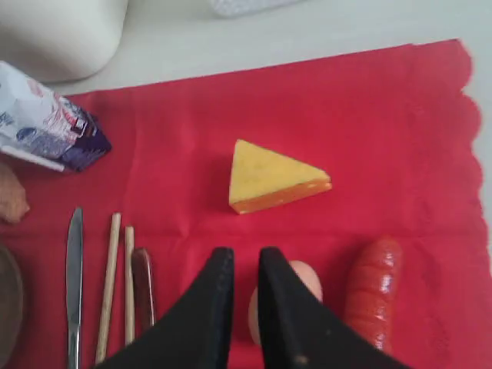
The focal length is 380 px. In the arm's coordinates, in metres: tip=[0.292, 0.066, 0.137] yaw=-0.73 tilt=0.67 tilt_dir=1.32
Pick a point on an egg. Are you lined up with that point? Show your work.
Egg: pixel (312, 277)
Going straight down, the gripper lands at: (318, 267)
Offset right in the picture ≈ 0.000 m
Offset up in the picture ≈ -0.006 m
Picture right, in the arm's axes = (cos(yaw), sin(yaw)) = (cos(-0.73), sin(-0.73)) = (0.745, -0.667)
Picture up, in the arm's axes = (-sin(yaw), cos(yaw)) = (0.667, 0.745)
Move = offset right × picture right + offset up × picture up = 0.000 × (0.745, -0.667) + (-0.006) × (0.667, 0.745) = (-0.004, -0.004) m
New position = tip + move = (0.292, 0.066) + (-0.004, -0.004) = (0.288, 0.062) m
Length of the move = √((-0.004)² + (-0.004)²) = 0.006 m
Lined up (within 0.02 m)? 0.006 < 0.02, so yes
